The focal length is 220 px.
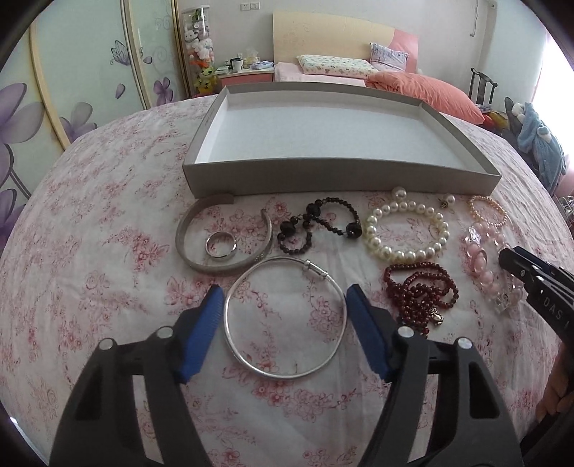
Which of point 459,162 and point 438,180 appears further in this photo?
point 459,162

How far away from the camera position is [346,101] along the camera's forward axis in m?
0.285

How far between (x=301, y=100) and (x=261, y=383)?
33.4cm

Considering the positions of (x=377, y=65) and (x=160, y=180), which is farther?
(x=377, y=65)

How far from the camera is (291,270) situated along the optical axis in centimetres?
13.3

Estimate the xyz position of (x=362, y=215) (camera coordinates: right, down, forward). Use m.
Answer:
(0.058, -0.014, 0.160)

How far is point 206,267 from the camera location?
125 millimetres

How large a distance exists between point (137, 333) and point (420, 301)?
181 mm

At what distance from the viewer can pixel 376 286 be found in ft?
0.415

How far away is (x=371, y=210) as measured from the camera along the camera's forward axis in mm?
163

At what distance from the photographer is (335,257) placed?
0.454ft

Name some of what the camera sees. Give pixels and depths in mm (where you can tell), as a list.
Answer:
- black bead strand [316, 223]
- empty grey box [323, 176]: 157 mm
- floral bedspread [108, 216]: 161 mm
- silver cuff [187, 230]: 151 mm
- white pearl bracelet [405, 230]
- ring [221, 244]

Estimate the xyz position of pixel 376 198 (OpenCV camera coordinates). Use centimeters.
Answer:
(7.5, -3.0, 17.0)

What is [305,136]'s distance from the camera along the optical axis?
224 mm

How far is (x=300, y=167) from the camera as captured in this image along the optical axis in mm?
149

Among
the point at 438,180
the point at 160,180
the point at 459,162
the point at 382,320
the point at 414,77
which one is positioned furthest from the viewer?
the point at 414,77

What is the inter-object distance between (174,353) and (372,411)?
10.2 centimetres

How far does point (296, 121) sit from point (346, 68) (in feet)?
5.526
